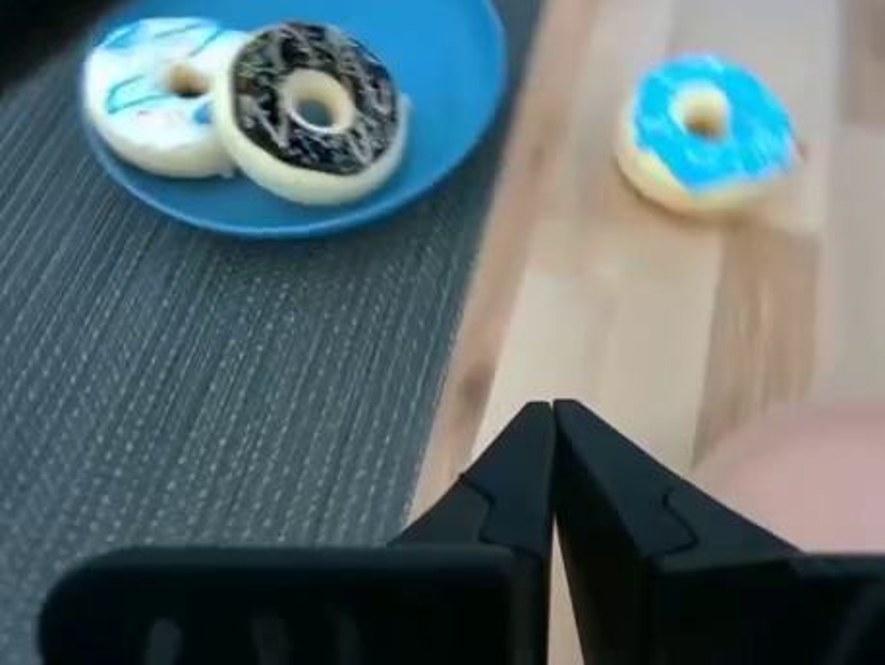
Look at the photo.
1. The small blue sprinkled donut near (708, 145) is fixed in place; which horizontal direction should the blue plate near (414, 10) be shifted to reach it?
right
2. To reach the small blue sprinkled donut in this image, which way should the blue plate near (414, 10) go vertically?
down
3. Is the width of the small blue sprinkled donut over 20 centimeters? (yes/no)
no
